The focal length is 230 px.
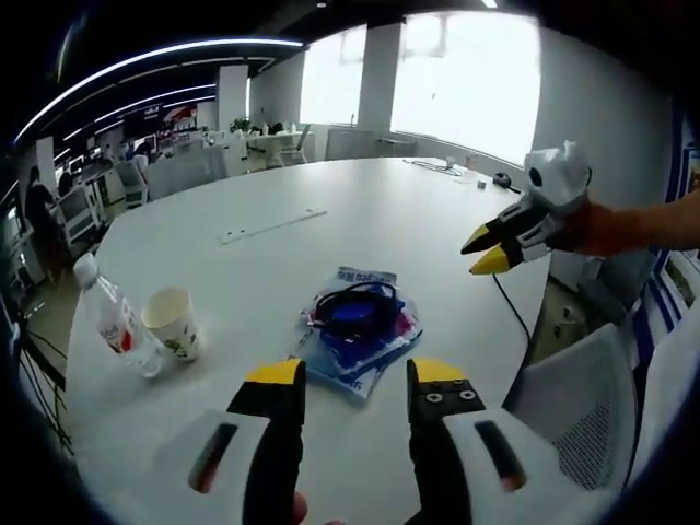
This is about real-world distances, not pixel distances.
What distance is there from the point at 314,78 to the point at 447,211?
172.02 inches

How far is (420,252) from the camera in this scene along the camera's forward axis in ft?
1.620

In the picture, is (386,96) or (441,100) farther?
(386,96)

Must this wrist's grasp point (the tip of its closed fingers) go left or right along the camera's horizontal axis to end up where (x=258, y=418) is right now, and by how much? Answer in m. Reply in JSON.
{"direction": "left", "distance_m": 0.028}

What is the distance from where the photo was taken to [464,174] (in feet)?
4.693

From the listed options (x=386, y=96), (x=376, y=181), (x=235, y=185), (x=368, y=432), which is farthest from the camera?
(x=386, y=96)

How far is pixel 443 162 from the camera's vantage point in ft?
5.856

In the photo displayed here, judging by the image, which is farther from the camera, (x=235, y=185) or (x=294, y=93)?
(x=294, y=93)

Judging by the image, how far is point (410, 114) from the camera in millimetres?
2405

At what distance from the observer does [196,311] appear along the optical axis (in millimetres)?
295

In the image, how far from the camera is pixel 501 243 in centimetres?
23.3

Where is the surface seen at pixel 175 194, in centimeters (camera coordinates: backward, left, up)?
(-75.7, 81.1, 29.7)

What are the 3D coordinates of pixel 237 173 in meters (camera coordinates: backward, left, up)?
(-2.728, 1.662, 1.216)

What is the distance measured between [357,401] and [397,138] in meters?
3.015

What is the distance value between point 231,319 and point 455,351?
0.324 metres

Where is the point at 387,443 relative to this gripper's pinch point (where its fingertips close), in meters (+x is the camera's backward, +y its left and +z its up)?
(-0.056, -0.034, -0.137)

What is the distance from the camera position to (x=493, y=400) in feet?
0.703

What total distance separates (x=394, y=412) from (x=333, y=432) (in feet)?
0.230

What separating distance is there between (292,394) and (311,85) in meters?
4.912

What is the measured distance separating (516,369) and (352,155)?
2314 mm

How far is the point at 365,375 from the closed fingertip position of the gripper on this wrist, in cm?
14.2

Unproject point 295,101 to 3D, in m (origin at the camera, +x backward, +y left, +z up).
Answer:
(-3.897, 1.305, 3.380)

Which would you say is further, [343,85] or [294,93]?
[294,93]

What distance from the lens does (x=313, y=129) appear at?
3.775 meters

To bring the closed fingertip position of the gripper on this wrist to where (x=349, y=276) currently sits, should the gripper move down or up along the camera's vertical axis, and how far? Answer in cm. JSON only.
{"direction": "up", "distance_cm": 2.5}

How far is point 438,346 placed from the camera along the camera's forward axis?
0.955 ft

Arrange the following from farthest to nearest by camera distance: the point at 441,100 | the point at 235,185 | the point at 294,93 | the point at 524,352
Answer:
1. the point at 294,93
2. the point at 441,100
3. the point at 235,185
4. the point at 524,352
